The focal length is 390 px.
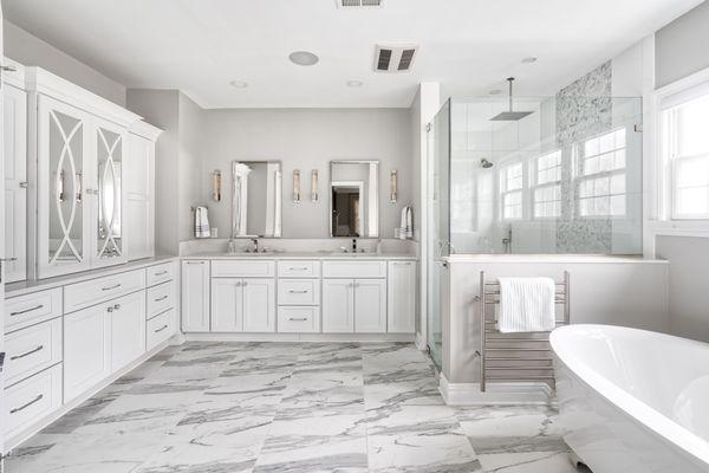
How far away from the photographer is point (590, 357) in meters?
2.16

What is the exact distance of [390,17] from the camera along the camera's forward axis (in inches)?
102

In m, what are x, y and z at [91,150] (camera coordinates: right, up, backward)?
(-1.98, 0.65, -2.95)

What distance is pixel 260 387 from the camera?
294 centimetres

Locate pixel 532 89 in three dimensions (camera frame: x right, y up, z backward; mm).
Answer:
(1784, 1476, -3916)

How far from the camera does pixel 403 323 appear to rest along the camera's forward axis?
3984 mm

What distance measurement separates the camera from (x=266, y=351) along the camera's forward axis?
3.77 meters

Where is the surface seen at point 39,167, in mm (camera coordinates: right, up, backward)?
(-1993, 437, -2471)

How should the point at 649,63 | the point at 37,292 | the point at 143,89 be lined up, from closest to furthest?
the point at 37,292 → the point at 649,63 → the point at 143,89

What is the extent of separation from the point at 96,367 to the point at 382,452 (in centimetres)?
203

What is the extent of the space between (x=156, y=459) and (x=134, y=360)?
1389mm

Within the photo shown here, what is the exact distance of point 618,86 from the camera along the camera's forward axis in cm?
311

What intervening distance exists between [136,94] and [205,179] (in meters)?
1.09

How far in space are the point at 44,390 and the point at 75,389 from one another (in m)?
0.26

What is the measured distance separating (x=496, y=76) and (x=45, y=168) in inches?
143

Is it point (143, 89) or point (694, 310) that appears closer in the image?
point (694, 310)

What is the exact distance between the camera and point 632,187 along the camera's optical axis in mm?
2867

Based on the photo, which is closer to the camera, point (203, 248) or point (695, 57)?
point (695, 57)

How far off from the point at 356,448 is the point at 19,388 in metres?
1.81

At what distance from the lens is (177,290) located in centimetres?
395

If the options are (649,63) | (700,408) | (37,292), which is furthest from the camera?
(649,63)

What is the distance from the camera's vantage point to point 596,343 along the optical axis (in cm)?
221
